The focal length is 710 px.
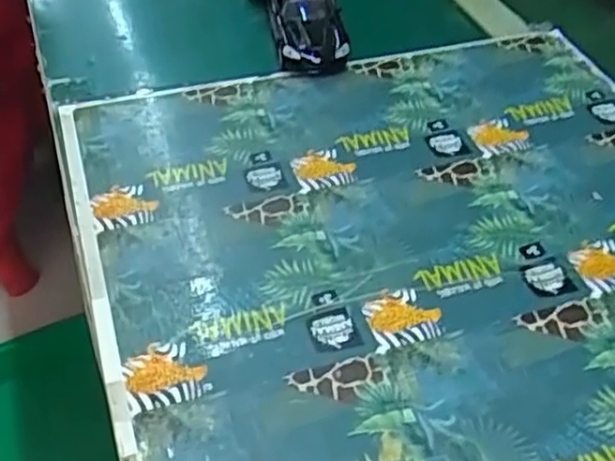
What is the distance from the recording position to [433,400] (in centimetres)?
39.1

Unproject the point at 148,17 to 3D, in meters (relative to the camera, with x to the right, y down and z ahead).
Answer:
(-0.159, -0.213, 0.711)

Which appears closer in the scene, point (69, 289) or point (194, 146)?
point (194, 146)

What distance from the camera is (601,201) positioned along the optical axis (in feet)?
1.67

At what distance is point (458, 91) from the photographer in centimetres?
59.3

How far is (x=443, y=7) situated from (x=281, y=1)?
0.520ft

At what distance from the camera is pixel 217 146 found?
528mm

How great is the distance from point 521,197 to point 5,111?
0.88 metres

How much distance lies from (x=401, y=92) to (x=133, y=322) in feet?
0.99

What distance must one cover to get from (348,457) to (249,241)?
16.2 cm

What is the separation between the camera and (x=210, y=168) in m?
0.51

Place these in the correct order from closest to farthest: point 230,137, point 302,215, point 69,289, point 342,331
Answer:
point 342,331 → point 302,215 → point 230,137 → point 69,289

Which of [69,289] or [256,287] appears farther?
[69,289]

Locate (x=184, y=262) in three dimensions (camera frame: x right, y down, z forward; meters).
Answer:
(-0.078, 0.020, 0.449)

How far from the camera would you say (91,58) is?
0.61 meters

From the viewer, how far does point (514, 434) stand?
0.38m

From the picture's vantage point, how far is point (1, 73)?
1.05m

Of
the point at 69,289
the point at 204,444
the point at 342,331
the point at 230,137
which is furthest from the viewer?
the point at 69,289

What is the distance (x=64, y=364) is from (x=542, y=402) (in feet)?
3.14

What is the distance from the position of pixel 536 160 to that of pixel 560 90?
93 millimetres

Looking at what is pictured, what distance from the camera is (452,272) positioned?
45.4 cm

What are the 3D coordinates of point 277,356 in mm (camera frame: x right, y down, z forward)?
(-17, 72, 406)

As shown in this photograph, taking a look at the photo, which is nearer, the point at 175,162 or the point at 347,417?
the point at 347,417
